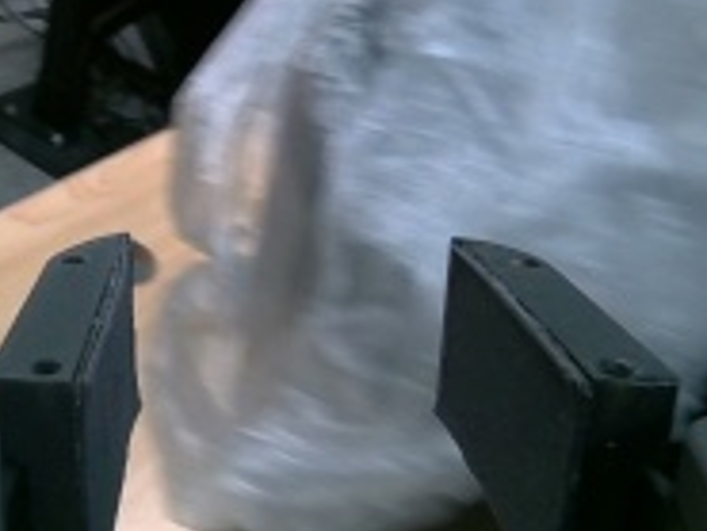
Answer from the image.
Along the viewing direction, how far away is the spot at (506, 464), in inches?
3.6 in
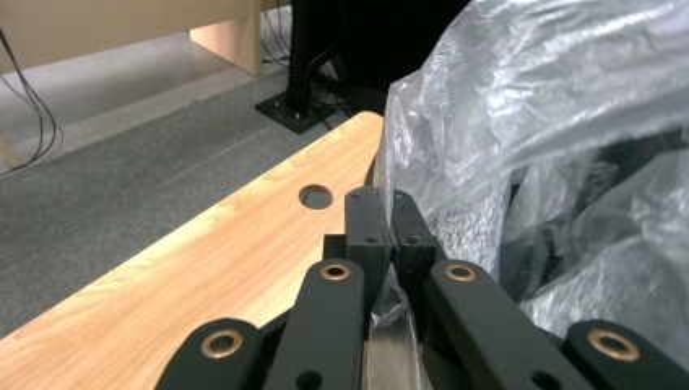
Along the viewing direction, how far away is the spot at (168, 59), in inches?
78.3 in
